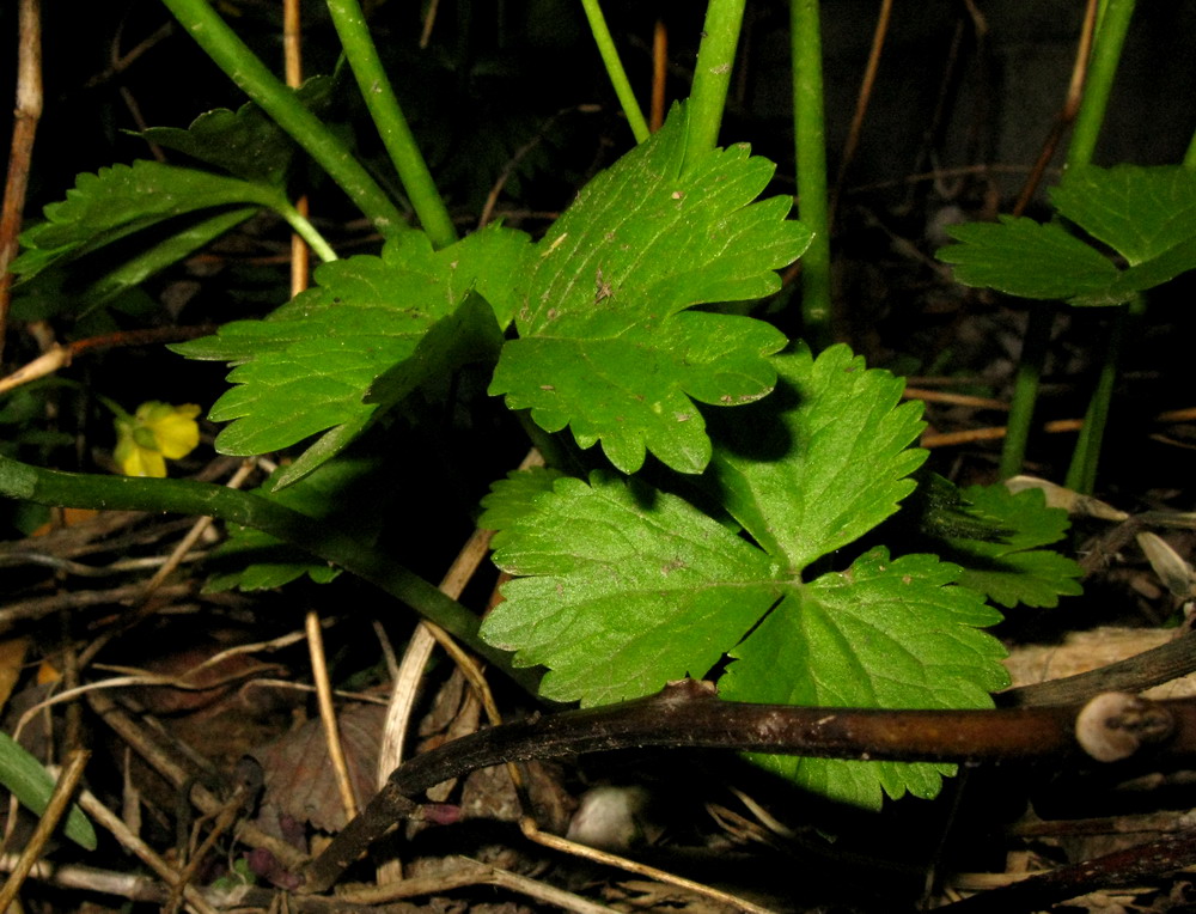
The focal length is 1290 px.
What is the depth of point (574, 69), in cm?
30.1
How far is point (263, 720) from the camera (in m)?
0.230
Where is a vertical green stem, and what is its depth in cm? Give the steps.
Location: (1102, 400)
Edges: (1075, 491), (1137, 294)
Span in the image = √((1137 − 1075)² + (491 − 294)²) = 207 px
Physical span ≈ 3.4 cm
Depth = focal length × physical span ÷ span in the image = 1290 × 3.4 ÷ 207 = 21.2 cm
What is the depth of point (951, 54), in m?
0.344
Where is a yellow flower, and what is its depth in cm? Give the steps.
Location: (156, 437)
Edges: (116, 461), (199, 412)
Span in the image = √((199 − 116)² + (461 − 412)²) = 96 px
Physical span ≈ 1.9 cm
Depth = focal length × physical span ÷ span in the image = 1290 × 1.9 ÷ 96 = 25.5 cm
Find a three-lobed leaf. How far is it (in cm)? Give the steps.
Location: (766, 591)
Edges: (500, 566), (999, 616)
Span in the image = √((999 − 500)² + (616 − 566)²) = 501 px
Physical span ≈ 6.7 cm
Depth = focal length × physical span ÷ span in the image = 1290 × 6.7 ÷ 501 = 17.3 cm
